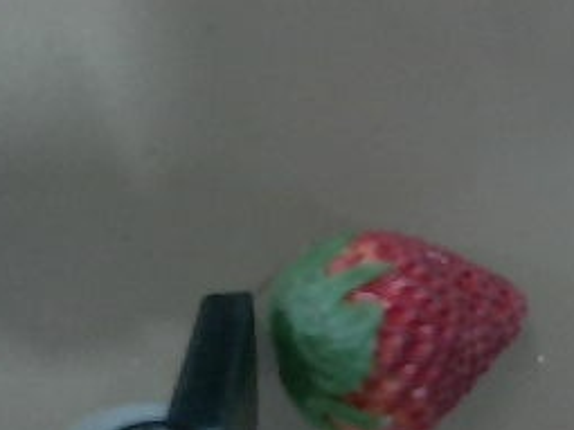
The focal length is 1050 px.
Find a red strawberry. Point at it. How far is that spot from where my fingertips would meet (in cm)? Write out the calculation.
Where the fingertips would meet: pixel (426, 352), depth ≈ 15.9 cm
Red strawberry: pixel (390, 325), depth ≈ 15.1 cm
Forward = object depth - fingertip depth = 15.1 - 15.9 = -0.8 cm
Right of the fingertips ≈ -0.6 cm
Down from the fingertips ≈ -0.6 cm
Total distance = sqrt(forward^2 + right^2 + down^2) = sqrt((-0.8)^2 + (-0.6)^2 + (-0.6)^2) = 1.2 cm
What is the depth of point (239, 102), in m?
0.158
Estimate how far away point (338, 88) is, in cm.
16.2
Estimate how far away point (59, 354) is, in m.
0.158
